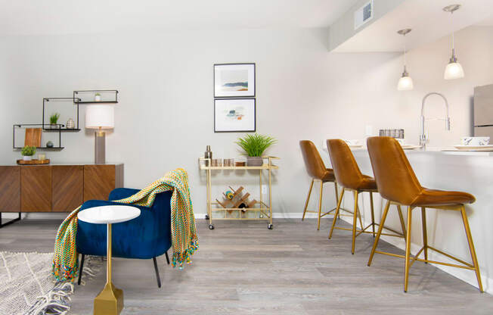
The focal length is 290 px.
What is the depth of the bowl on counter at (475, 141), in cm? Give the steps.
Edge pixels: (461, 141), (489, 141)
True span: about 19.9 cm
Apparent span = 489 - 461 = 28 px
Distance from the camera = focal length * true span / apparent span = 290 * 19.9 / 28 = 206.1 cm
